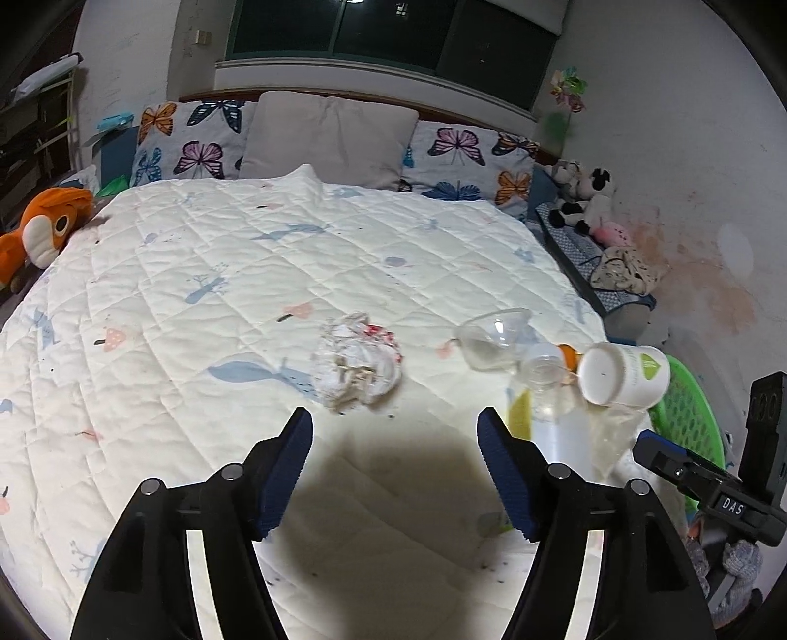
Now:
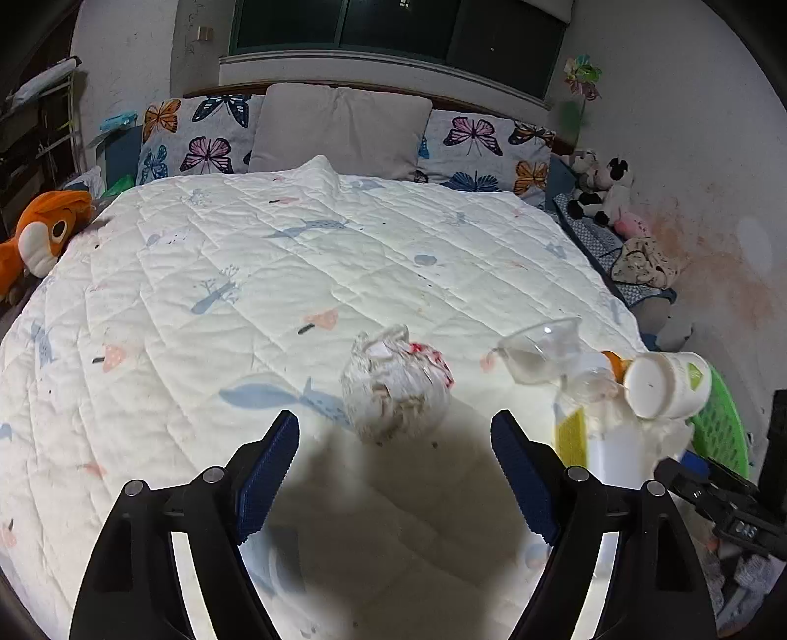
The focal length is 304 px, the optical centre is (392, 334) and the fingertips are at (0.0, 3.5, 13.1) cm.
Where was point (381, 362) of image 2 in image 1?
[342, 339]
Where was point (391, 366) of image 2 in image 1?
[349, 342]
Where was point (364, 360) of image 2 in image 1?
[331, 341]
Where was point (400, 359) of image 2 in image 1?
[359, 337]
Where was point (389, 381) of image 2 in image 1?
[346, 354]
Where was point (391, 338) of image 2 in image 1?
[353, 322]
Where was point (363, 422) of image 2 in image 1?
[326, 389]
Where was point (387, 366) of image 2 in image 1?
[347, 342]
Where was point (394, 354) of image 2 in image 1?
[354, 334]
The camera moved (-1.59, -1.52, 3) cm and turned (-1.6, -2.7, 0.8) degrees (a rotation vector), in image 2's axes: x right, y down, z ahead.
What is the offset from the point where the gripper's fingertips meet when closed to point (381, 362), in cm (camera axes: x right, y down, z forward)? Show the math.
Match in image 1: (342, 339)
Lens distortion: small
With the camera's turn undone = (342, 339) rotated by (1.6, 2.7, -0.8) degrees = (357, 331)
Parallax in y = 331 - 362 = -31 px
Pixels from centre = 331 - 334 = -3 px
Depth = (focal length * move down - pixels from centre * move ahead) / parallax = (304 * (-1.52) - (-3) * 3) / (-31) = (-462.08 - (-9)) / (-31) = -453.08 / (-31) = 14.6 cm
Right of the camera = (x - centre x) * depth / focal length = (381 - 392) * 14.6 / 304 = -0.5 cm
Down from the camera = (y - centre y) * depth / focal length = (362 - 334) * 14.6 / 304 = 1.3 cm
From the fingertips = (right, down, depth) - fingertips = (-0.5, 1.3, 14.6) - (0.0, 3.5, 13.1) = (-0.5, -2.2, 1.5) cm
Between the fingers? no
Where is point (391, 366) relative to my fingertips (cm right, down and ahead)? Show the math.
Match in image 1: (349, 342)
Lens distortion: small
With the camera's turn undone = (349, 342) rotated by (1.6, 2.7, -0.8) degrees = (364, 334)
Parallax in y = 334 - 366 = -32 px
Pixels from centre = 334 - 334 = 0 px
Depth = (focal length * move down - pixels from centre * move ahead) / parallax = (304 * (-1.52) - 0 * 3) / (-32) = (-462.08 - 0) / (-32) = -462.08 / (-32) = 14.4 cm
Right of the camera = (x - centre x) * depth / focal length = (391 - 392) * 14.4 / 304 = 0.0 cm
Down from the camera = (y - centre y) * depth / focal length = (366 - 334) * 14.4 / 304 = 1.5 cm
From the fingertips = (right, down, depth) - fingertips = (0.0, 1.5, 14.4) - (0.0, 3.5, 13.1) = (0.0, -2.0, 1.3) cm
Between the fingers? no
